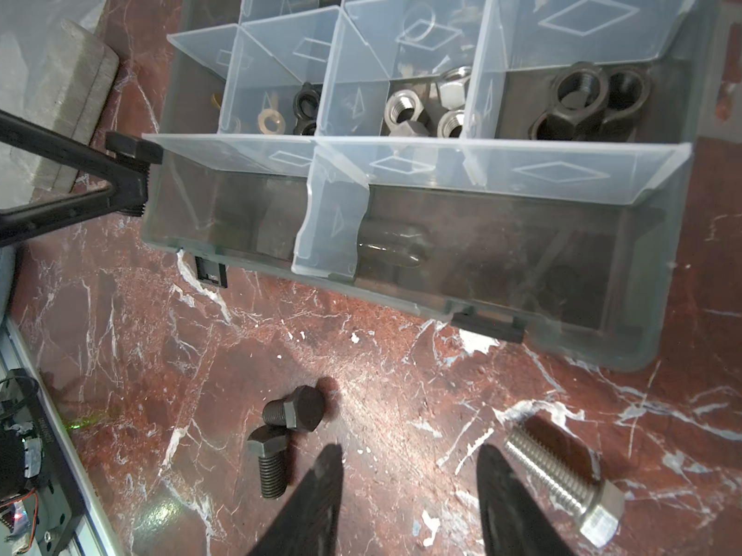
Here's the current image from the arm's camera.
Operator: Scanning the picture right to left like Arabic text, which would you reach first, the silver screw seen at (591,502) or the black screw seen at (298,412)?
Robot: the silver screw
Operator: If a sheet slid horizontally across the camera's lens and covered the black screw seen at (298,412) before the silver screw seen at (591,502), which side did it come in from, right or left?
Robot: left
